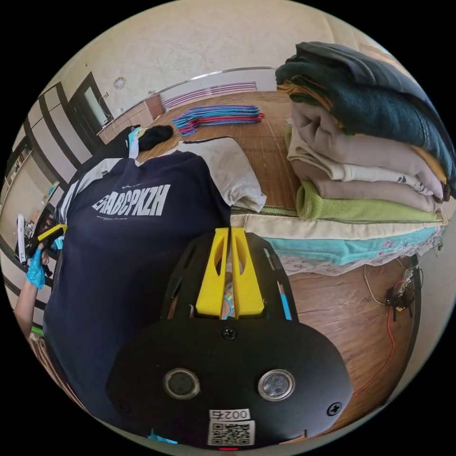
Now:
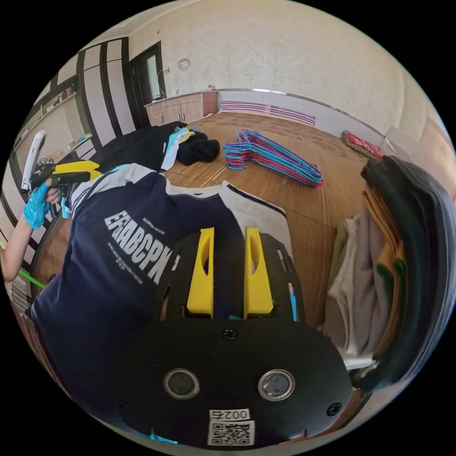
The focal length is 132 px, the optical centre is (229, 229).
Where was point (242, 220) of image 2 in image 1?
[199, 151]
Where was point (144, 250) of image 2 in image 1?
[126, 203]
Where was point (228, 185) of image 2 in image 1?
[183, 142]
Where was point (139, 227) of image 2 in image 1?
[120, 194]
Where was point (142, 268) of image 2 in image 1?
[126, 214]
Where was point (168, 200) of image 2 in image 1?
[139, 168]
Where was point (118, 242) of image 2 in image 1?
[105, 212]
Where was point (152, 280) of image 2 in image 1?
[135, 214]
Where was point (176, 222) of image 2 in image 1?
[148, 175]
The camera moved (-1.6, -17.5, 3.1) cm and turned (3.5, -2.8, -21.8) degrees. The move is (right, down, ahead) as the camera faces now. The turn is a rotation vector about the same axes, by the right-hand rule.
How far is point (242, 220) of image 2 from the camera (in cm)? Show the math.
In image 1: (199, 151)
Lens distortion: too large to triangulate
Depth by eye ≈ 28.6 cm
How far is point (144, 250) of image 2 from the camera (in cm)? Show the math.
In image 1: (126, 203)
Lens distortion: too large to triangulate
Depth by eye ≈ 24.0 cm
